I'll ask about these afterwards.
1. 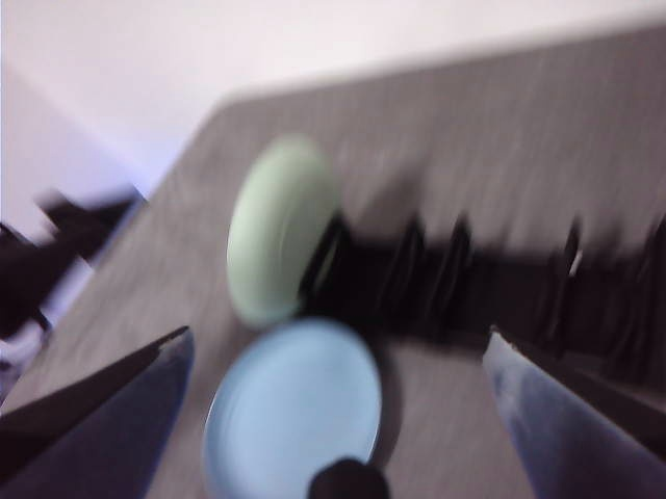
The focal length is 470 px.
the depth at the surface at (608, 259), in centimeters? ~41.1 centimetres
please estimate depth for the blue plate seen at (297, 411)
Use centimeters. ~48.5 centimetres
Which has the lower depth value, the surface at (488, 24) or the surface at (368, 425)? the surface at (368, 425)
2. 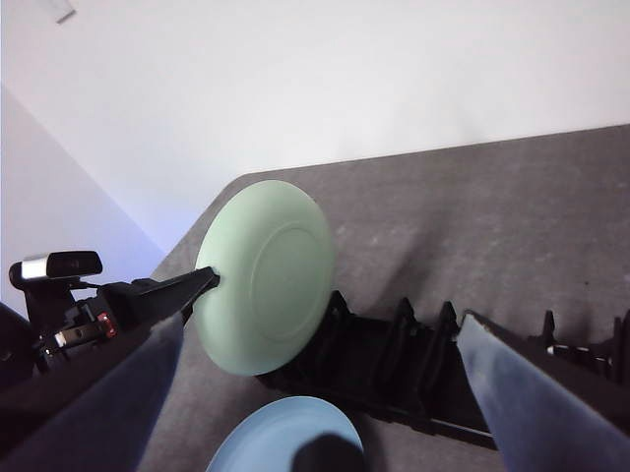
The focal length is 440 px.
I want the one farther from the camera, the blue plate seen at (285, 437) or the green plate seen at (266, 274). the blue plate
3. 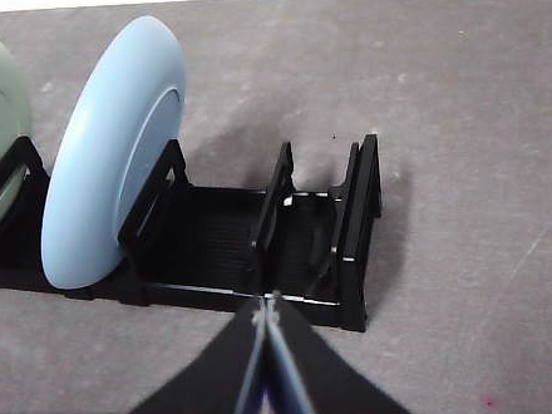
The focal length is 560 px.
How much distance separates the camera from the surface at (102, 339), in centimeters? ~42.7 centimetres
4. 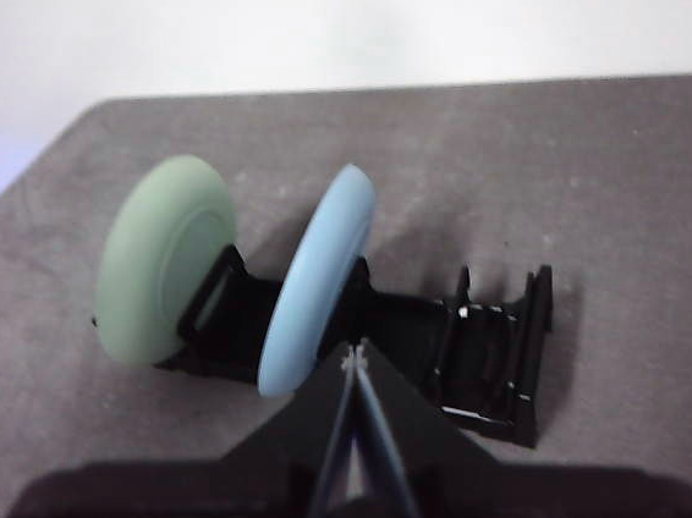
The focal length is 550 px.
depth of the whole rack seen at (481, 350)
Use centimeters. ~48.3 centimetres
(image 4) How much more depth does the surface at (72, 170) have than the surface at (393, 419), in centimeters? ~79.7 centimetres
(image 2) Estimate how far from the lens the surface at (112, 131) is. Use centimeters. ~121.9 centimetres
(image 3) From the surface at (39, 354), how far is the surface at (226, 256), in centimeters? ~15.7 centimetres
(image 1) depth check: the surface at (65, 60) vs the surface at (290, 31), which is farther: the surface at (65, 60)
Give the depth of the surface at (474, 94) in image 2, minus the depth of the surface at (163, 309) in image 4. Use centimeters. 24.2 centimetres
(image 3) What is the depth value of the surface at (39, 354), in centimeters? ~42.6 centimetres
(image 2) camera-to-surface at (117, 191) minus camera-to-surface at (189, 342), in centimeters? ~73.6 centimetres
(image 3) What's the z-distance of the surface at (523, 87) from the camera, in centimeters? ~54.4 centimetres
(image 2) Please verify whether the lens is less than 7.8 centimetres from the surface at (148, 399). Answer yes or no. no
